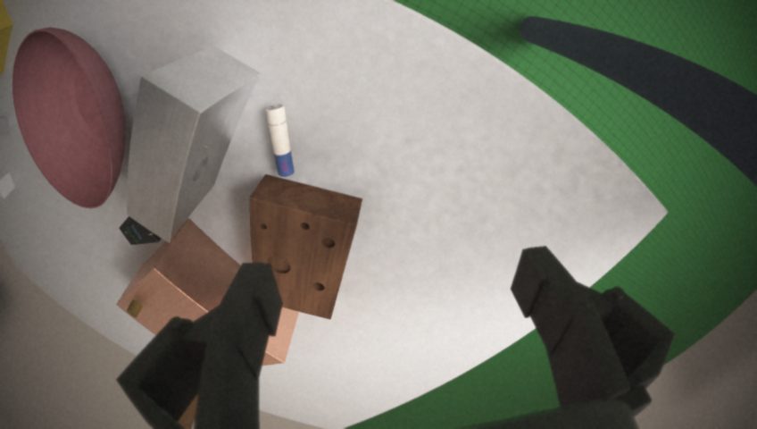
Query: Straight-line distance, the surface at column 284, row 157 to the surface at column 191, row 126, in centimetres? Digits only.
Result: 7
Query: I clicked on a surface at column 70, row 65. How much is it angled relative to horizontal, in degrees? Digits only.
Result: 36
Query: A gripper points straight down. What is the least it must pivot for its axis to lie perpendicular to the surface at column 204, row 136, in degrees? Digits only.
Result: 90
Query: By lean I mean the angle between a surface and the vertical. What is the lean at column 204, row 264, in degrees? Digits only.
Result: 0
